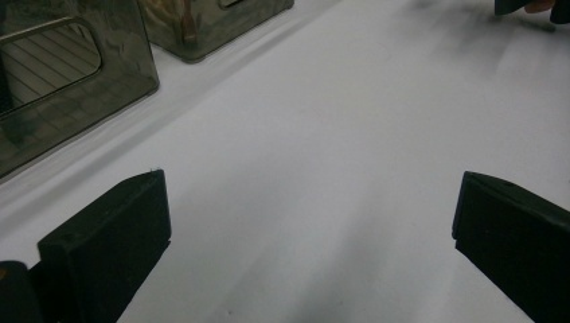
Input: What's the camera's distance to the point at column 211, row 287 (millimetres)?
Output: approx. 134 millimetres
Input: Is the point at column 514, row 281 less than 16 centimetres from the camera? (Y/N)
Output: Y
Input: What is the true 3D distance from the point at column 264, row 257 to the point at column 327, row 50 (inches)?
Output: approx. 7.8 inches
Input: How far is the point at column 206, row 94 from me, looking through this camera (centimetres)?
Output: approx. 21.5 centimetres
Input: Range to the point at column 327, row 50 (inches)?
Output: approx. 10.5 inches
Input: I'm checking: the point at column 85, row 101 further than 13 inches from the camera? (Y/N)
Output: N
